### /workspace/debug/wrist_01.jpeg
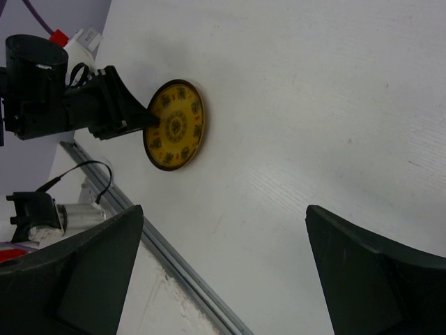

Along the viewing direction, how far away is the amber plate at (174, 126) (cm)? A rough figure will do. 46 centimeters
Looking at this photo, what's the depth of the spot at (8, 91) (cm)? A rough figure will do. 29 centimeters
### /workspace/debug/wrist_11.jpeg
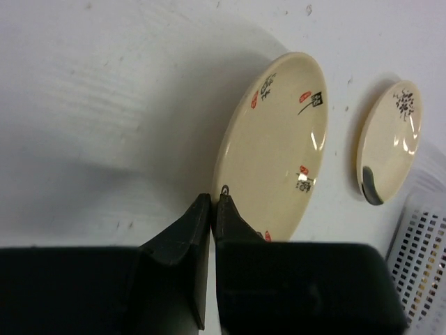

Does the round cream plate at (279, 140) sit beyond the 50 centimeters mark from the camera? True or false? False
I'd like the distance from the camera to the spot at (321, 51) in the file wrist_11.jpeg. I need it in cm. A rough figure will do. 23 centimeters
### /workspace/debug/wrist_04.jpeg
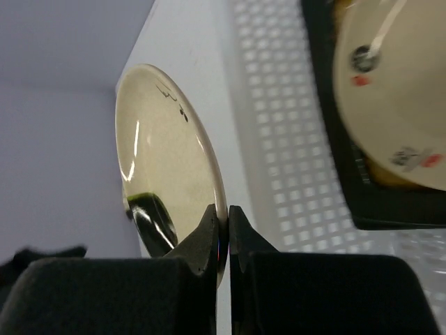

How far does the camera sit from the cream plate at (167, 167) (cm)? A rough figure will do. 20 centimeters
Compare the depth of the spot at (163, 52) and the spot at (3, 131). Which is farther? The spot at (3, 131)
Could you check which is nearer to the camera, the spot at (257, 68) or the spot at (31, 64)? The spot at (257, 68)
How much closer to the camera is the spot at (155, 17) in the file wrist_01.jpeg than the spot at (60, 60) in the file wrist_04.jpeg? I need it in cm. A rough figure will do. 15 centimeters
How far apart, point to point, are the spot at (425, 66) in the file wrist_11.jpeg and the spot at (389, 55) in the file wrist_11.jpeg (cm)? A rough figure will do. 11 centimeters
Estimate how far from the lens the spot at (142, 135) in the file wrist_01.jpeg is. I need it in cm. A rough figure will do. 50 centimeters
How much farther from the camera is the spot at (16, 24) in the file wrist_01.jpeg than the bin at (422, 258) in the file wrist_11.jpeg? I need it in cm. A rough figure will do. 17 centimeters
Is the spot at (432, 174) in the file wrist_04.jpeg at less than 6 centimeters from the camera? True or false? False
